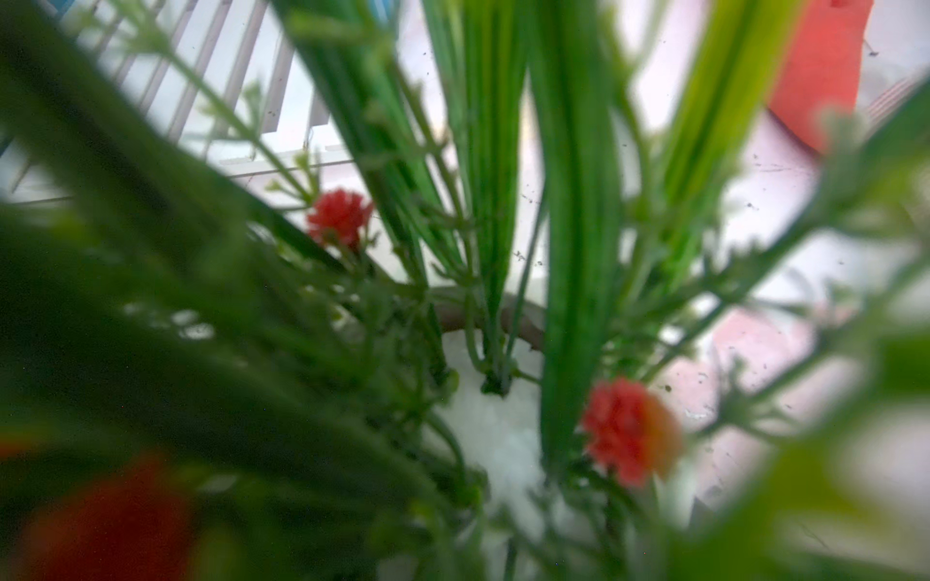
Operator: For alignment with the red-flowered plant located at (621, 446), what lateral step should the arm take? Reply in plain English.
Robot: Compared with the fingertips, the red-flowered plant located at (621, 446) sits off to the side by 3.7 centimeters to the right.
Operator: In the end effector frame, what up/down move lines me up with the red-flowered plant located at (621, 446)? Reply in plain English.
Robot: The tool-frame vertical offset from the gripper line to the red-flowered plant located at (621, 446) comes out to 2.2 centimeters up.
